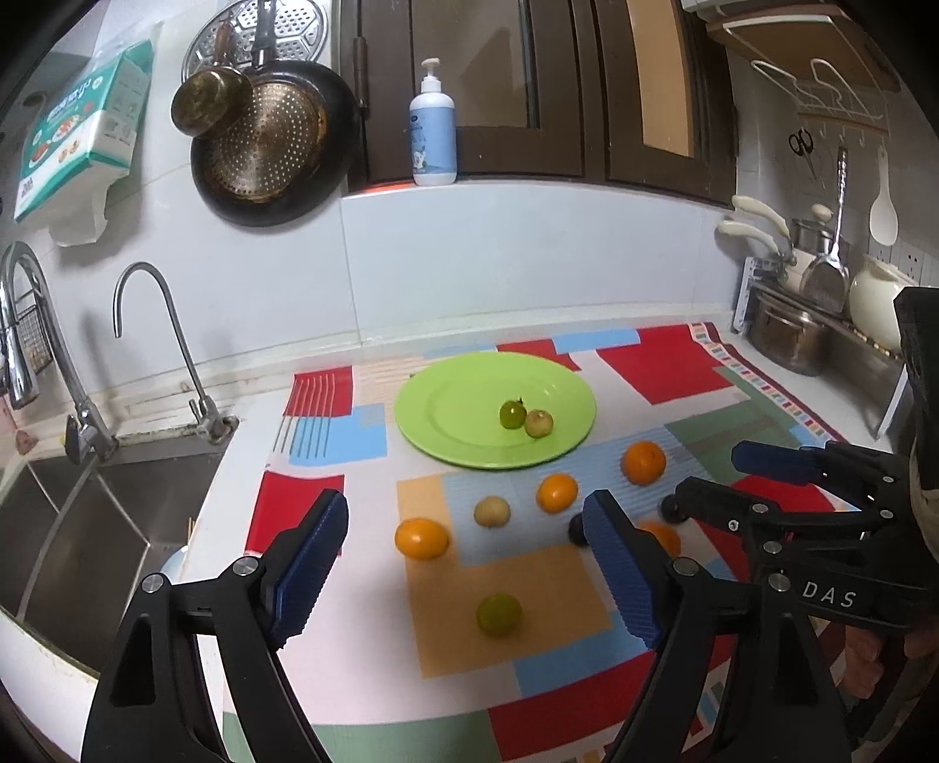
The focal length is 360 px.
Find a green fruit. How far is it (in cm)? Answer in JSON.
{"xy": [512, 414], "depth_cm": 36.3}
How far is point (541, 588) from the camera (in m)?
0.222
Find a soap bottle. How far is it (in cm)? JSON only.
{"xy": [433, 135], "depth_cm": 36.4}
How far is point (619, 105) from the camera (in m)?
0.409
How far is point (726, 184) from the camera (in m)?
0.504
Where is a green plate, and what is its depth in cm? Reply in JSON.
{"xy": [446, 405], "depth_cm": 41.0}
